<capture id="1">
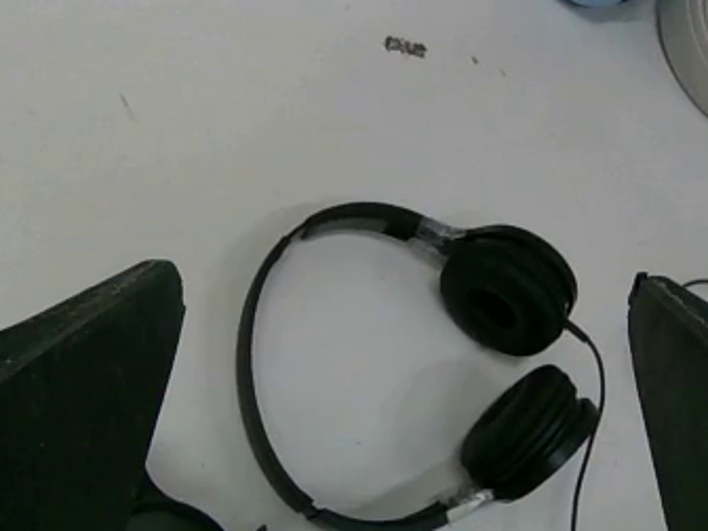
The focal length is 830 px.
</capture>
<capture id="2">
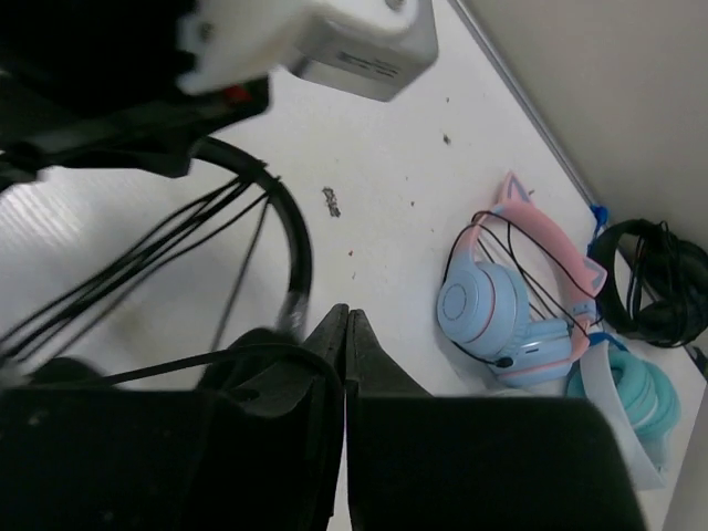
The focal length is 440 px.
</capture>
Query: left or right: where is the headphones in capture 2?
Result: Right.
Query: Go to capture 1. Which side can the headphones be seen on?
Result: Right.
